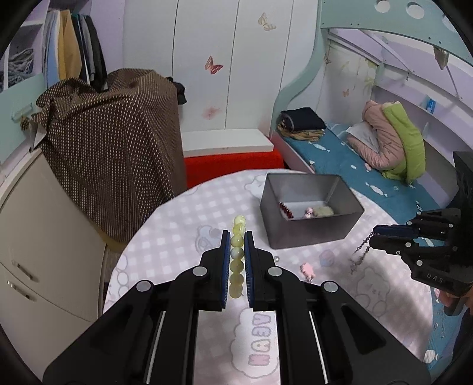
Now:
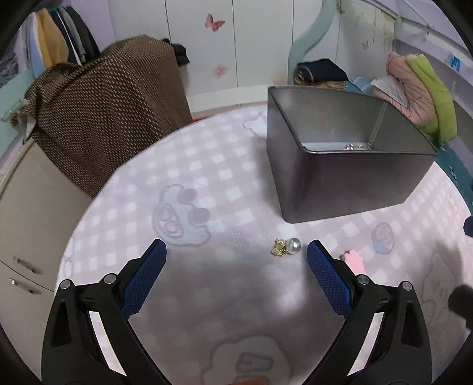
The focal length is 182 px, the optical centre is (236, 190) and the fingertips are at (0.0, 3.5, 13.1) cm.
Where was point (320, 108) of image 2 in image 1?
[294, 185]
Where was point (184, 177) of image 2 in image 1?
[211, 221]
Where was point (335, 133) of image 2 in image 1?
[303, 196]
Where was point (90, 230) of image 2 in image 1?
[142, 251]
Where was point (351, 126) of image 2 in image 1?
[316, 190]
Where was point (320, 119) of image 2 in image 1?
[296, 188]
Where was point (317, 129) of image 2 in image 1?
[292, 195]
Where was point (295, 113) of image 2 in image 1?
[279, 188]
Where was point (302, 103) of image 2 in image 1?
[284, 183]
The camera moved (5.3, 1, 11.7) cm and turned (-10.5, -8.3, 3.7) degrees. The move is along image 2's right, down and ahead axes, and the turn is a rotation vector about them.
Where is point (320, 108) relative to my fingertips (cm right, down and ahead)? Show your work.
Same point in image 1: (294, 185)
Lens distortion: too large to triangulate
Depth by eye ≈ 15.0 cm
Right of the camera ≈ 8.0 cm
Down from the camera ≈ -7.9 cm
From the fingertips = (right, down, depth) − fingertips = (8.0, -7.9, 15.0) − (0.0, 3.5, 13.1) = (8.0, -11.4, 1.9) cm
Would closing now pinch that exact spot? no
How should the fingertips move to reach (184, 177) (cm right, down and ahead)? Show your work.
Same point in image 1: (211, 221)
Lens distortion: small
Without the rotation = (211, 221) rotated by (10.5, 8.3, -3.7) degrees = (239, 188)
Parallax in x = 239 − 184 = 55 px
Pixels from centre = 239 − 236 = 3 px
Depth = (focal length × move right − pixels from centre × move ahead) ÷ parallax = (182 × 5.3 − 3 × 11.7) ÷ 55 = (964.6 − 35.1) ÷ 55 = 929.5 ÷ 55 = 16.9 cm
Right of the camera ≈ -5.0 cm
Down from the camera ≈ -1.2 cm
From the fingertips = (right, down, depth) − fingertips = (-5.0, -1.2, 16.9) − (0.0, 3.5, 13.1) = (-5.0, -4.7, 3.8) cm
Would closing now pinch that exact spot? no
